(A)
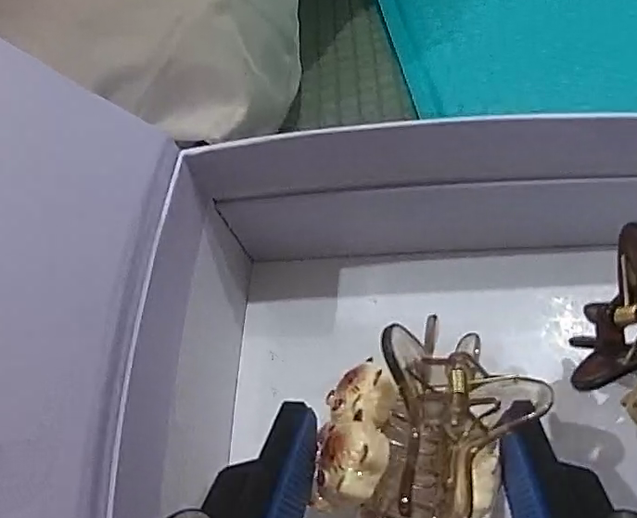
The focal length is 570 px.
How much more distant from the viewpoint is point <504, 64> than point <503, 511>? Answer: It's 77 millimeters farther away.
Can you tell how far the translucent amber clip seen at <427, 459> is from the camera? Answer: Roughly 104 millimeters from the viewpoint.
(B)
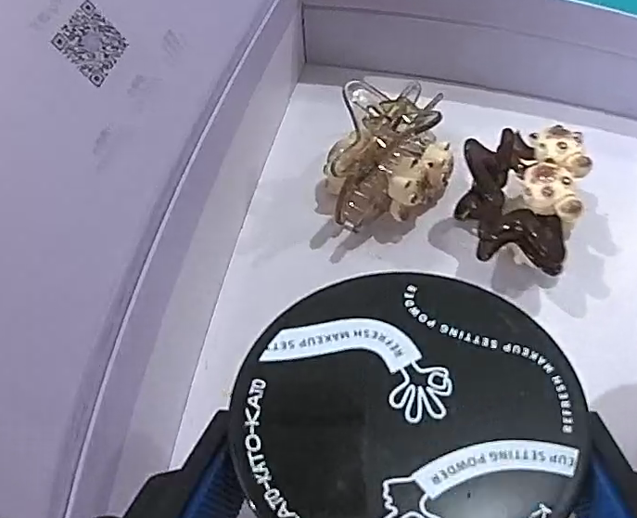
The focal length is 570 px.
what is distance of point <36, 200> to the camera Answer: Point <36, 200> sits about 117 millimeters away.
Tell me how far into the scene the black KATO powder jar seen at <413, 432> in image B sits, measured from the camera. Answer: It's about 88 millimeters away.
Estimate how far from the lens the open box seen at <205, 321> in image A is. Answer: Depth: 148 millimeters.
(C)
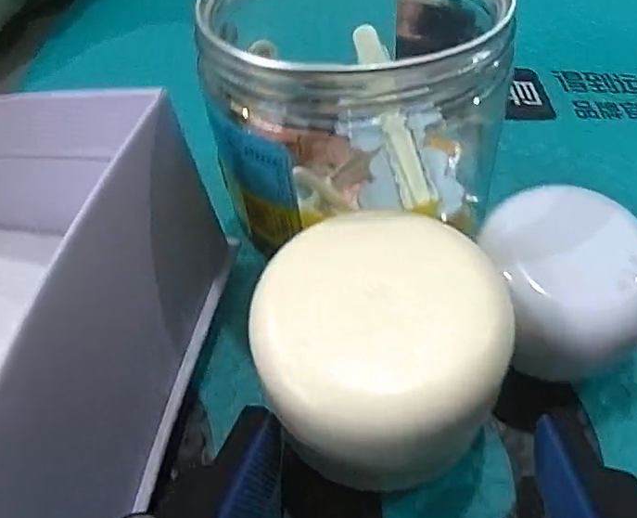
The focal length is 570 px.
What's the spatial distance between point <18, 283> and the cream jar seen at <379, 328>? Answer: About 130 millimeters.
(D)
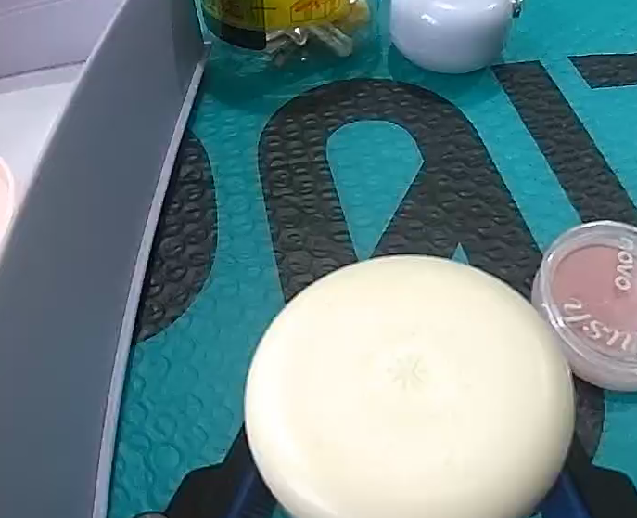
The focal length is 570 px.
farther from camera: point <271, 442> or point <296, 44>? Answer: Point <296, 44>, I'd say.
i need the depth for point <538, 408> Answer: 75 millimeters, roughly.
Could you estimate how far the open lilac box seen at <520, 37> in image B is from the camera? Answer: 215 millimeters from the camera.
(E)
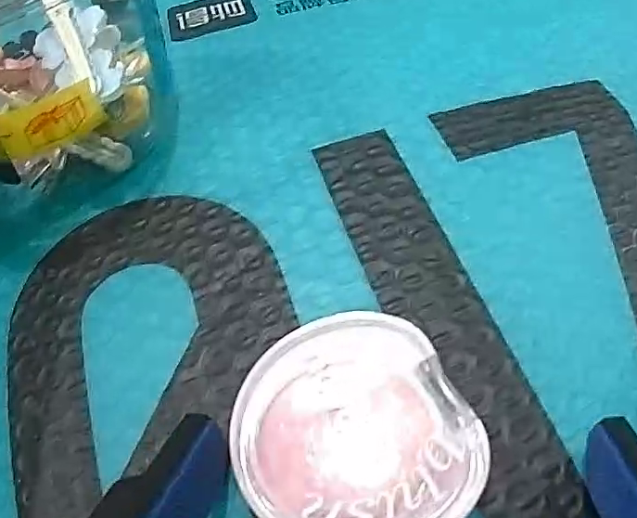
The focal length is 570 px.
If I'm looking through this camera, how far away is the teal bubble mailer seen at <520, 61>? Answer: The teal bubble mailer seen at <520, 61> sits about 195 millimeters away.
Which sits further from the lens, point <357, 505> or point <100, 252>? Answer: Point <100, 252> is more distant.
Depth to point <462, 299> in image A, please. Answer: Point <462, 299> in image A sits about 159 millimeters away.
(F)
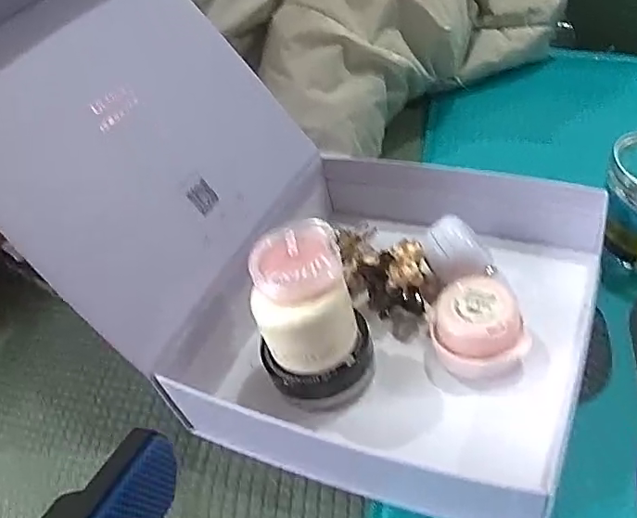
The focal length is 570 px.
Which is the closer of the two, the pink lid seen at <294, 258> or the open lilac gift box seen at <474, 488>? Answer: The open lilac gift box sits closer.
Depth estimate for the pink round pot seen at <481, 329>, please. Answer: I'd estimate 300 millimeters.
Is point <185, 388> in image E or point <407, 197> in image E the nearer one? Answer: I'd say point <185, 388> in image E.
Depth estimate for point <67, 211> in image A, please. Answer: Estimated at 113 millimeters.
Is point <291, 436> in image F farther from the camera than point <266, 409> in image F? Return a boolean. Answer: false
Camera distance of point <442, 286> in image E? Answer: Maybe 140 millimeters.
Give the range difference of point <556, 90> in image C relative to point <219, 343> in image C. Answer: 57 millimeters more distance.
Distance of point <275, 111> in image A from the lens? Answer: It's about 195 millimeters away.
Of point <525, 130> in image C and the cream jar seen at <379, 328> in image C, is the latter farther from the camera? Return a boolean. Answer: false
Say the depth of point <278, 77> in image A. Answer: Close to 194 millimeters.
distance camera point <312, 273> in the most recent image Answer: Approximately 288 millimeters.
